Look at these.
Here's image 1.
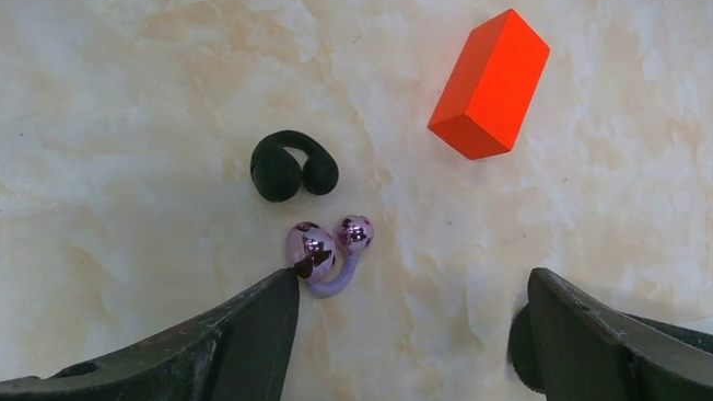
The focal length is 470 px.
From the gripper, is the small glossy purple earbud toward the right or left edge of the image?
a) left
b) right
a)

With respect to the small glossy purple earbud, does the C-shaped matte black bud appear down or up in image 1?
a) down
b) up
b)

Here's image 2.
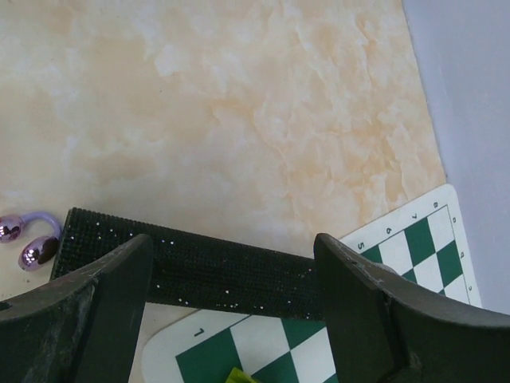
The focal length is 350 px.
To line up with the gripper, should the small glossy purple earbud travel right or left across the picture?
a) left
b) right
b)

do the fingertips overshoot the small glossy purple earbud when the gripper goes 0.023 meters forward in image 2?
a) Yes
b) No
a)

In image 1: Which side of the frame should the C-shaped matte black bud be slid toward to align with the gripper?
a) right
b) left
a)

